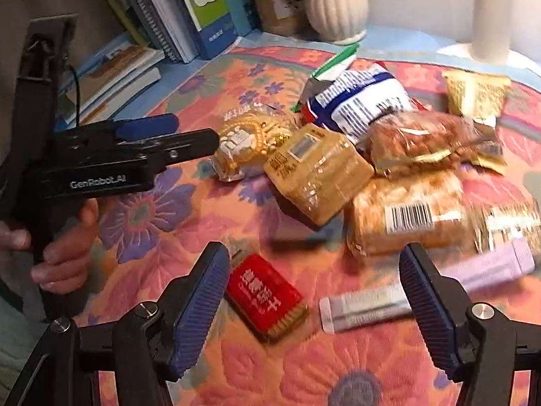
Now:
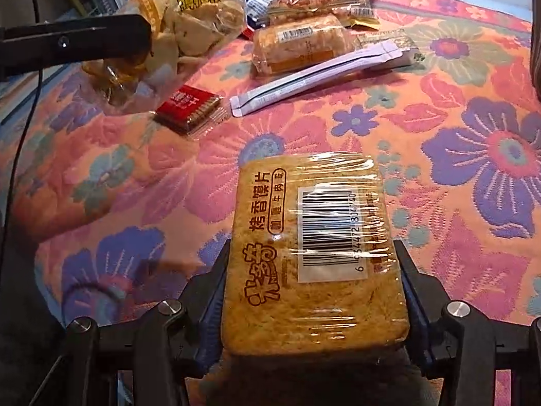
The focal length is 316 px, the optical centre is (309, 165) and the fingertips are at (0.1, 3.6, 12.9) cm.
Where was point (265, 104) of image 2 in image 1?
[363, 322]
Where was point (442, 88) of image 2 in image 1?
out of view
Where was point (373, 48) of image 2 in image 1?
[503, 252]
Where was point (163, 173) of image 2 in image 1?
[243, 395]
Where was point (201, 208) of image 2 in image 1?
out of view
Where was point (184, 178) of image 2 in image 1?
out of view
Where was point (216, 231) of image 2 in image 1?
out of view
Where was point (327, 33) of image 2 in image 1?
[448, 223]
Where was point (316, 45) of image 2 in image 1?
[433, 234]
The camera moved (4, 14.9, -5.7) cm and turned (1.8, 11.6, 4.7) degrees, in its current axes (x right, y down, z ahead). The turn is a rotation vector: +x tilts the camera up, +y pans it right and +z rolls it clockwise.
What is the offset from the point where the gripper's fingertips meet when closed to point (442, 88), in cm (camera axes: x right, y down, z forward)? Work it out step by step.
Same point in image 1: out of view, so can't triangulate
Depth ≈ 22.7 cm
Right of the camera ≈ 10.3 cm
Down from the camera ≈ -6.0 cm
Offset = (right, down, depth) - fingertips = (10.3, -6.0, 22.7) - (0.1, 3.6, 12.9) = (10.2, -9.6, 9.8) cm
Between the fingers? no
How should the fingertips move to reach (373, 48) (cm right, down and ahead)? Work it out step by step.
Same point in image 1: (503, 252)
Lens distortion: too large to triangulate
Depth ≈ 24.2 cm
Right of the camera ≈ 5.2 cm
Down from the camera ≈ -9.5 cm
Offset = (right, down, depth) - fingertips = (5.2, -9.5, 24.2) - (0.1, 3.6, 12.9) = (5.1, -13.1, 11.3) cm
Between the fingers? no
